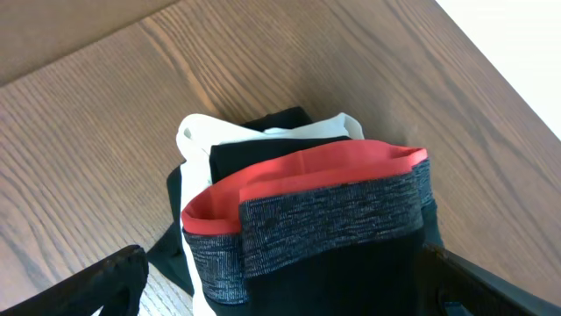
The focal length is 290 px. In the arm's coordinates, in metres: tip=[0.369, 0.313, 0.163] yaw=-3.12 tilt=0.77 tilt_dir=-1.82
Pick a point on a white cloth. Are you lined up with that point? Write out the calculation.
White cloth: pixel (205, 132)
Spot straight below the gripper: (233, 247)
Error right in the picture: about -0.030 m
Error up in the picture: about 0.076 m
Picture right, in the arm's axes = (cos(yaw), sin(yaw)) = (cos(-3.12), sin(-3.12)) = (-1.000, -0.022)
Picture up, in the arm's axes = (-sin(yaw), cos(yaw)) = (0.022, -1.000)
Move = error right * picture right + error up * picture up = -0.030 * (-1.000, -0.022) + 0.076 * (0.022, -1.000) = (0.032, -0.075) m
New position = tip + move = (0.369, 0.313) + (0.032, -0.075) = (0.401, 0.238) m
Distance to move = sqrt(0.032^2 + (-0.075)^2) = 0.082 m
Lined up (within 0.02 m)? 0.082 >= 0.02, so no
